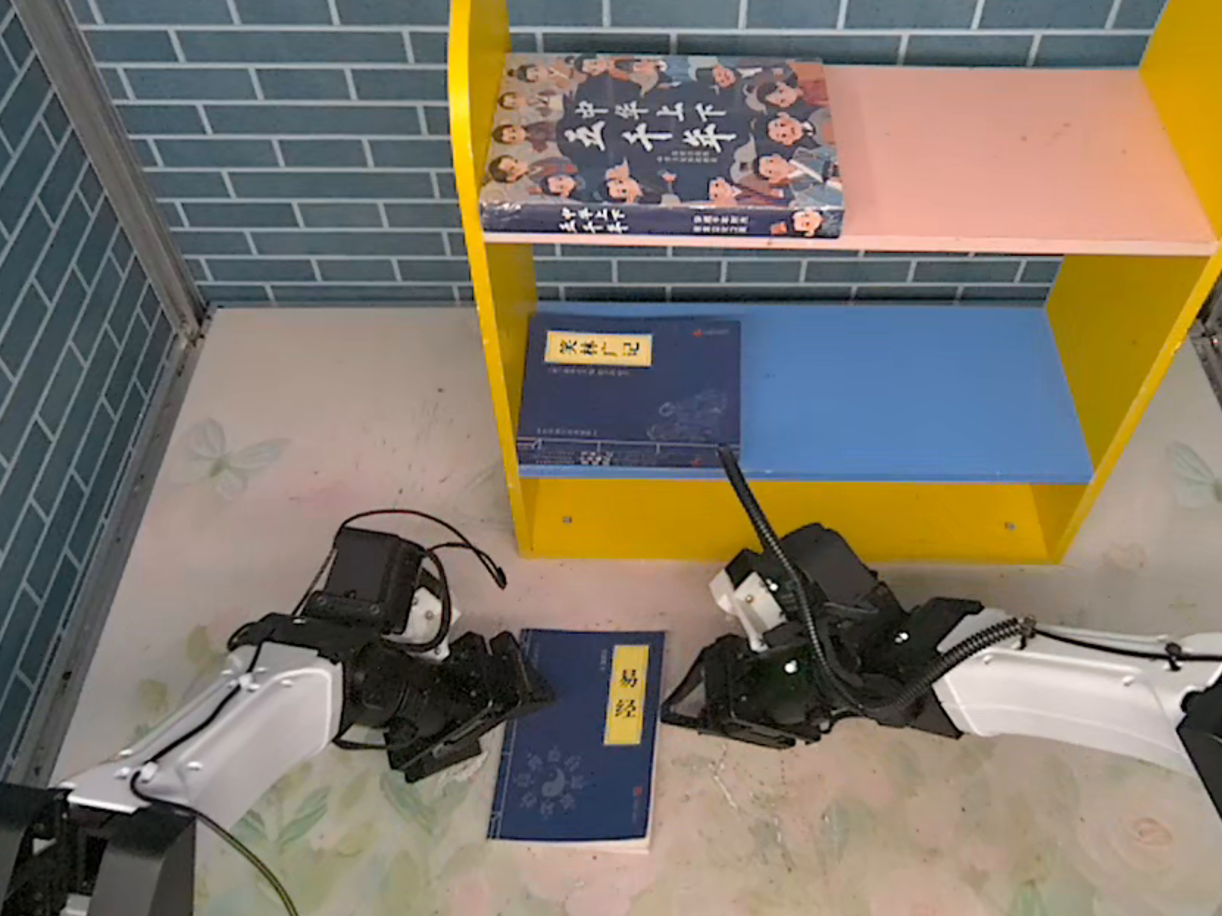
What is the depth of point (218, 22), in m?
1.01
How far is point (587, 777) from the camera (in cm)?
87.9
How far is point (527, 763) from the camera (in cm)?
89.4
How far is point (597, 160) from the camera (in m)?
0.73
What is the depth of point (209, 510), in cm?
107.8
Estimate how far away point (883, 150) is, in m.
0.78
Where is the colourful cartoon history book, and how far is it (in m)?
(583, 144), 0.735 m
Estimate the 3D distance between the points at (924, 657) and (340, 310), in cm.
84.8
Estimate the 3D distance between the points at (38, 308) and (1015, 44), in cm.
94.9
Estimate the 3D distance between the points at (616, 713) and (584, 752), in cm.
4.1
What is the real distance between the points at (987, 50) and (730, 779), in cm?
71.1
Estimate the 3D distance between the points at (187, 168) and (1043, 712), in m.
0.99
